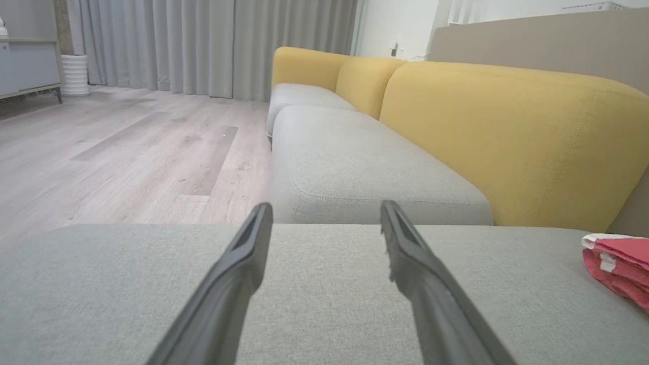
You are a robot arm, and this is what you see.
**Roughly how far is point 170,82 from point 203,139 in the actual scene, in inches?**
Around 78.1 in, point to point.

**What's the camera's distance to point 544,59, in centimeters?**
It's 99.1 cm away.

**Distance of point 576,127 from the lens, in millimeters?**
I'd say 608 mm.

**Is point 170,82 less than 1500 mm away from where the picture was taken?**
no

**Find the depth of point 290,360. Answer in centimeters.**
Close to 22.5 cm.

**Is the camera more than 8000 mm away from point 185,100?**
no

